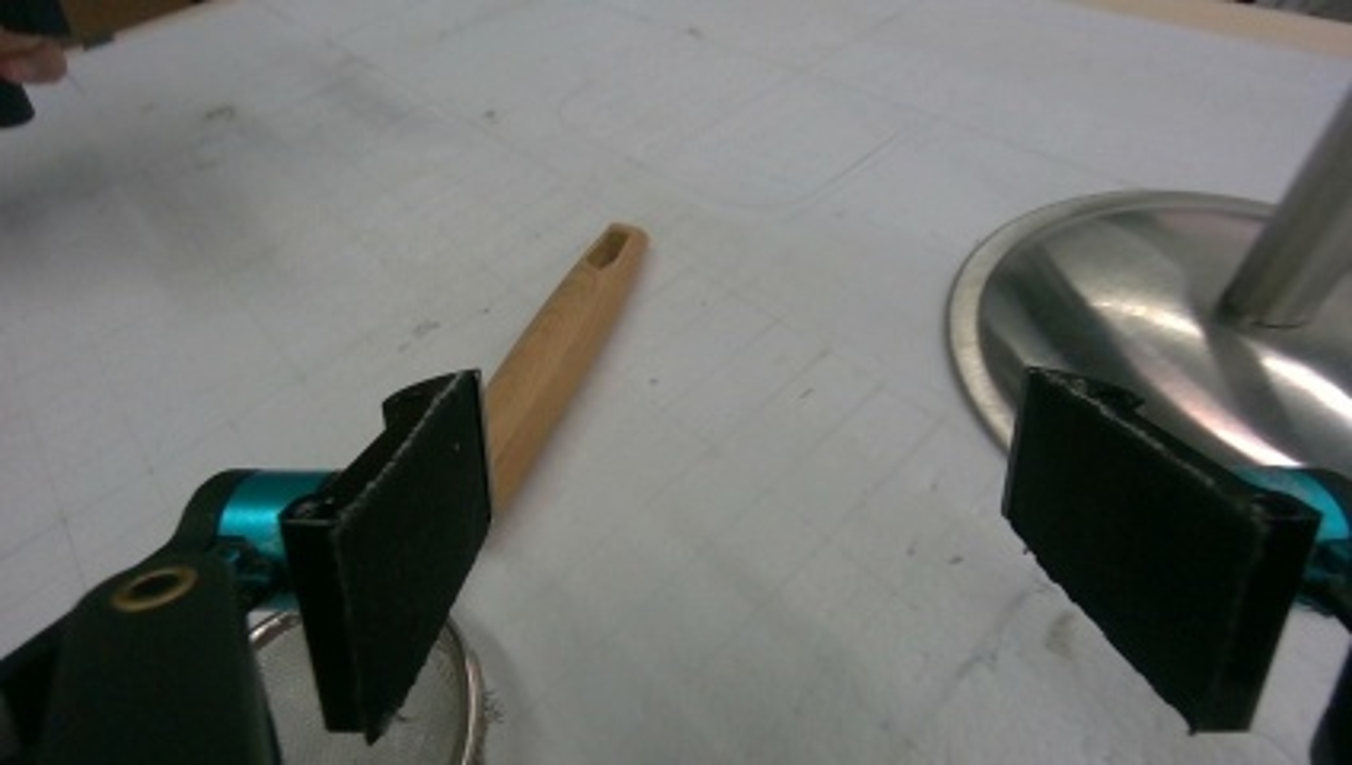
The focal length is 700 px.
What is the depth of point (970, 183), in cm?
25.0
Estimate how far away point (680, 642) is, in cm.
15.2
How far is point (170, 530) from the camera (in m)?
0.188
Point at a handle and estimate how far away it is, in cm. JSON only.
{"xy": [559, 361], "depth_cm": 19.6}
